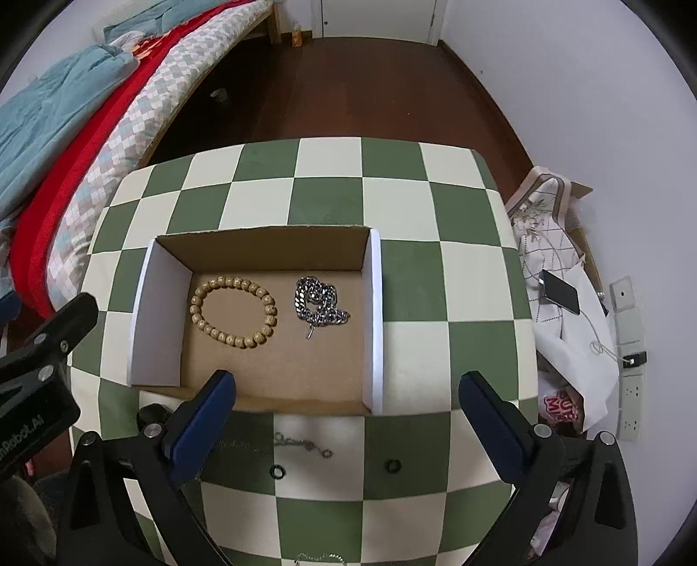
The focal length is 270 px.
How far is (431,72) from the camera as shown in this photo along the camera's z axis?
1.122m

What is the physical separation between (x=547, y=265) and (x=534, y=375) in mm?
463

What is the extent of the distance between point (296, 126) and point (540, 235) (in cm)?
95.0

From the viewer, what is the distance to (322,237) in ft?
0.633

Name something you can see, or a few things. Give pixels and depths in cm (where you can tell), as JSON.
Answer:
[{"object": "phone", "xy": [562, 290], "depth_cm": 50.3}, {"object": "thin chain", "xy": [301, 443]}, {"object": "green-and-cream checkered table", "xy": [404, 196], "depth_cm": 27.4}, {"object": "quilted cloth", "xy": [544, 243], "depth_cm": 54.3}, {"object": "bunched silver chain", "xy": [320, 302]}, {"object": "wooden bead bracelet", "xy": [234, 311]}]

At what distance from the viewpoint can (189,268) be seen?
0.232 metres

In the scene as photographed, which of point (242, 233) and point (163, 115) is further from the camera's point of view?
point (163, 115)

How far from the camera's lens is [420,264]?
250 mm

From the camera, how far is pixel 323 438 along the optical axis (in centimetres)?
20.3

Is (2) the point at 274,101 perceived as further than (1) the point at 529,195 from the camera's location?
Yes

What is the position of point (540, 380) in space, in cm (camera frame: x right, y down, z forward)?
(49.3, 21.4, 52.7)

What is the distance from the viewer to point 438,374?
22.0 centimetres

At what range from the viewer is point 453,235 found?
0.855ft

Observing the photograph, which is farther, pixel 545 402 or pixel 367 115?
pixel 367 115

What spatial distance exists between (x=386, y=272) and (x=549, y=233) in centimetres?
62.5

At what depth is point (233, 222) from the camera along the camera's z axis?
26.3 centimetres

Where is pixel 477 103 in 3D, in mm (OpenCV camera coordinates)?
(701, -1030, 1039)

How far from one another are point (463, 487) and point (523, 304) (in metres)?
0.195
